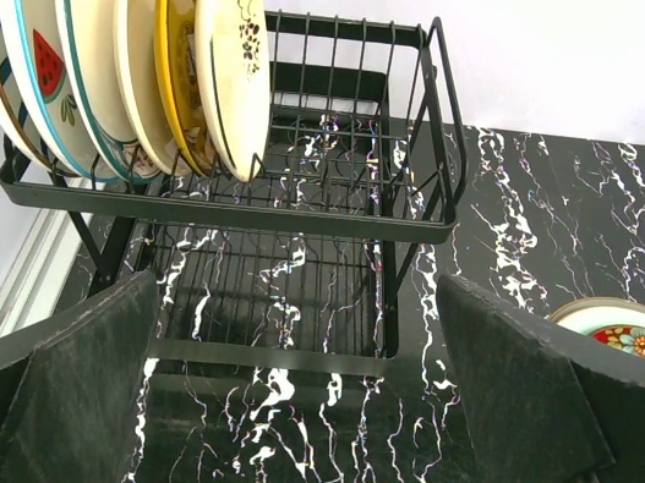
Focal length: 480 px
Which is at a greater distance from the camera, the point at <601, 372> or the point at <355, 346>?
The point at <355, 346> is more distant.
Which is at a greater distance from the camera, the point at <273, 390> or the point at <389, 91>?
The point at <389, 91> is more distant.
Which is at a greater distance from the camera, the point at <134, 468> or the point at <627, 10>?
The point at <627, 10> is more distant.
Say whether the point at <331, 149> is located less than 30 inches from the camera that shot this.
yes
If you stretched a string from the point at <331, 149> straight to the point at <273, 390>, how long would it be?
That's roughly 13.3 inches.
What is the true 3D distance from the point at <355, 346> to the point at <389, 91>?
roughly 14.5 inches
